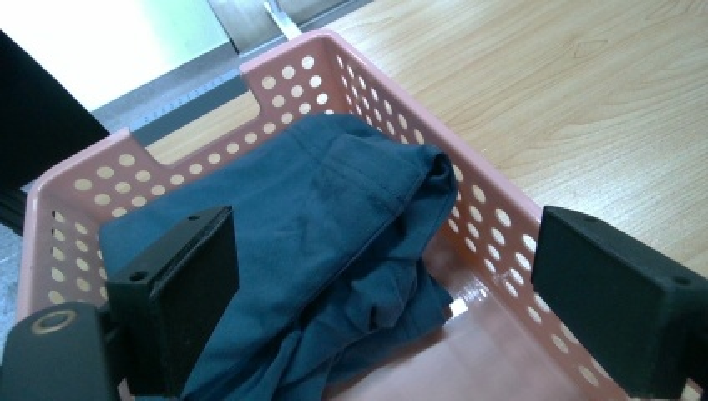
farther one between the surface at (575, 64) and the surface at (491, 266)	surface at (575, 64)
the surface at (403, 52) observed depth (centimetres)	34.6
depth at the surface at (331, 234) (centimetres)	16.0
